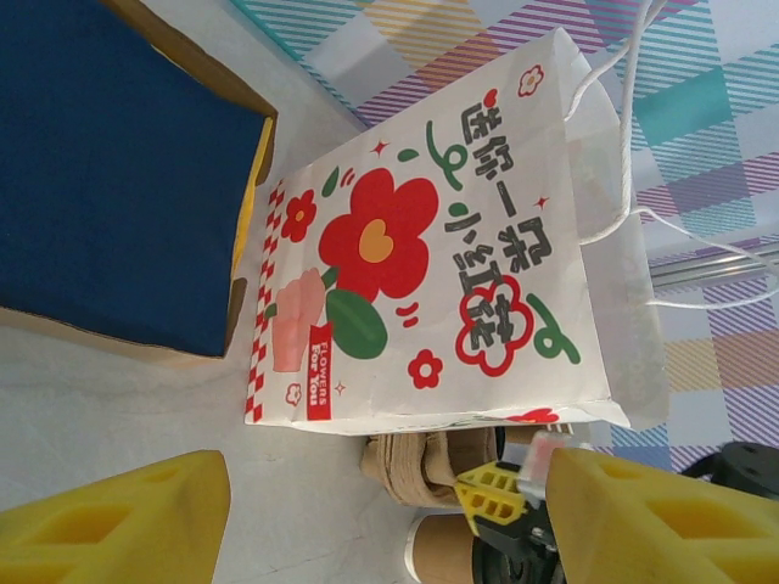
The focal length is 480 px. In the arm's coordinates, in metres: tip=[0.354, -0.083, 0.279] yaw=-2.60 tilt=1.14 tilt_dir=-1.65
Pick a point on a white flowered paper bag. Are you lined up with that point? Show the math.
White flowered paper bag: at (429, 303)
Spot straight below the gripper: (8, 481)
Offset right in the picture ≈ 0.134 m
Offset up in the picture ≈ 0.092 m
Picture right, in the arm's axes = (cos(yaw), sin(yaw)) = (cos(-2.60), sin(-2.60)) = (-0.857, -0.516)
Picture up, in the arm's axes = (-sin(yaw), cos(yaw)) = (0.516, -0.857)
Move = offset right × picture right + offset up × picture up = 0.134 × (-0.857, -0.516) + 0.092 × (0.516, -0.857) = (-0.067, -0.148) m
New position = tip + move = (0.354, -0.083) + (-0.067, -0.148) = (0.287, -0.231) m
Length of the move = √((-0.067)² + (-0.148)²) = 0.162 m
Lined up (within 0.02 m)? 0.162 ≥ 0.02, so no
